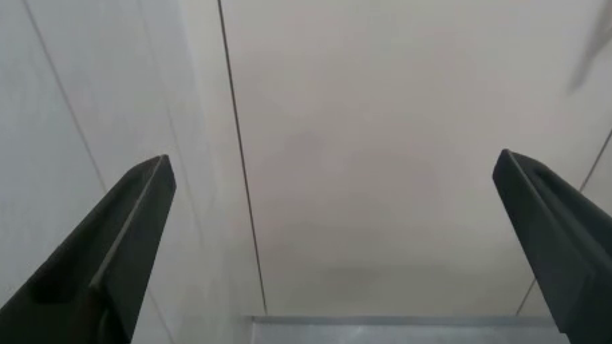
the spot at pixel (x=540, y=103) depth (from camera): 0.493 m
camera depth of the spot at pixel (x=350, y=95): 0.488 m
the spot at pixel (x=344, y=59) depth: 0.460 m
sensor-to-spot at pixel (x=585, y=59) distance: 0.459 m
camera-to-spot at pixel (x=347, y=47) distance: 0.453 m
